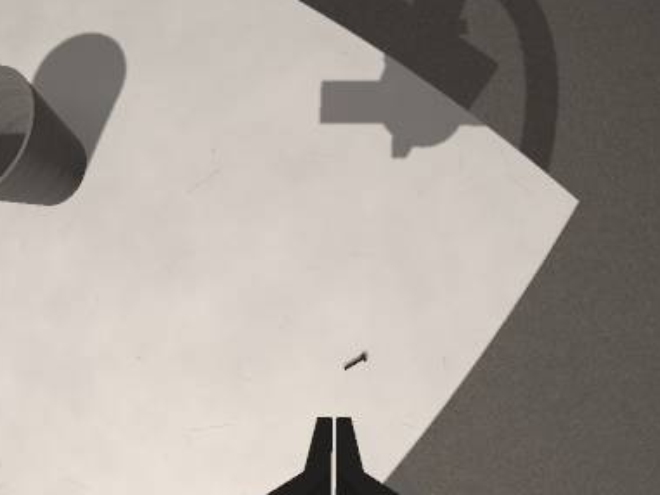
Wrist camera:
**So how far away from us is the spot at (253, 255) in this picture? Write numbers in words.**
Thirteen inches

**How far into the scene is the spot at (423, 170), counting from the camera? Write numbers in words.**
Fourteen inches

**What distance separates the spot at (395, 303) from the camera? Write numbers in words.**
Thirteen inches

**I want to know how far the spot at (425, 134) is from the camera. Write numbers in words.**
Fourteen inches

